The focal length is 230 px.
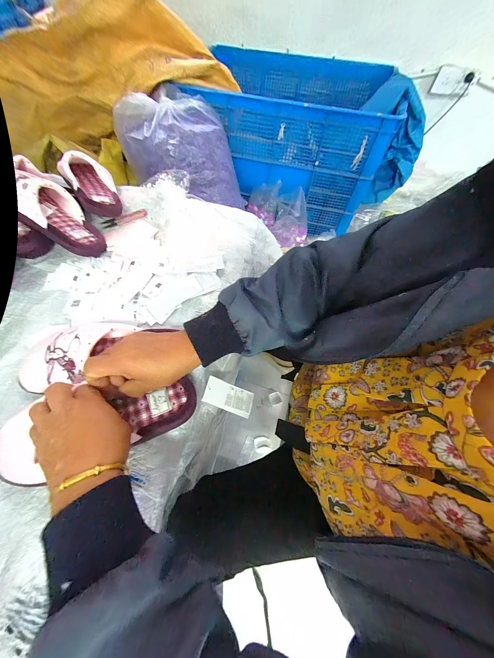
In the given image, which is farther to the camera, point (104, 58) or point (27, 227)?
point (104, 58)

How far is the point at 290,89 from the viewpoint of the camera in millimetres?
1041

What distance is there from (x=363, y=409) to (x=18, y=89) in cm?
150.8

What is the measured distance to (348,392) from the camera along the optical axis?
0.770ft

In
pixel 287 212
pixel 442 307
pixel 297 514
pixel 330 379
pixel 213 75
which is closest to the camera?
pixel 442 307

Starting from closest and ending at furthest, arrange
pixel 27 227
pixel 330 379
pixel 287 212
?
pixel 330 379, pixel 27 227, pixel 287 212

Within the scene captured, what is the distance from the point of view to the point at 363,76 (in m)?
1.05

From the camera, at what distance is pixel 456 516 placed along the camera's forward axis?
0.12 m

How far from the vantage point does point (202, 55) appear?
796 mm

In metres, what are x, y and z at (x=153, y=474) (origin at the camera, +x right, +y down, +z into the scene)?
(-0.120, 0.186, 0.293)

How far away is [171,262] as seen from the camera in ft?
1.46

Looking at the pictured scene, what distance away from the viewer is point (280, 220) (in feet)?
3.65

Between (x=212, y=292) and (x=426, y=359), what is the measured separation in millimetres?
340

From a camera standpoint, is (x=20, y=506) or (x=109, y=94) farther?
(x=109, y=94)

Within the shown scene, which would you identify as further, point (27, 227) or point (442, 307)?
point (27, 227)

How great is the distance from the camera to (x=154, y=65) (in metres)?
0.77

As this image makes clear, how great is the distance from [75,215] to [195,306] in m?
0.32

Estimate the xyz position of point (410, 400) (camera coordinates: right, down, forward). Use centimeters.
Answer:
(11.4, 5.0, 16.0)

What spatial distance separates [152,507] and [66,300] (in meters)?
0.37

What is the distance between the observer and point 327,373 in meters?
0.27

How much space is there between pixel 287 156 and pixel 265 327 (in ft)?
3.46

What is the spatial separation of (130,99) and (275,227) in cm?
68.8

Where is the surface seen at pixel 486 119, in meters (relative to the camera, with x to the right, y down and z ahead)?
(1.204, -1.053, 1.154)
